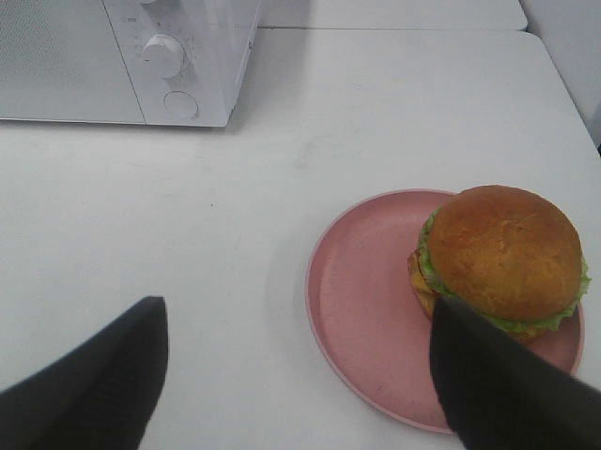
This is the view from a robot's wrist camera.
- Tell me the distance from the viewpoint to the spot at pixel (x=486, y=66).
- 619 mm.
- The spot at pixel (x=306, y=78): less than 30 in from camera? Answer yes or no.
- Yes.
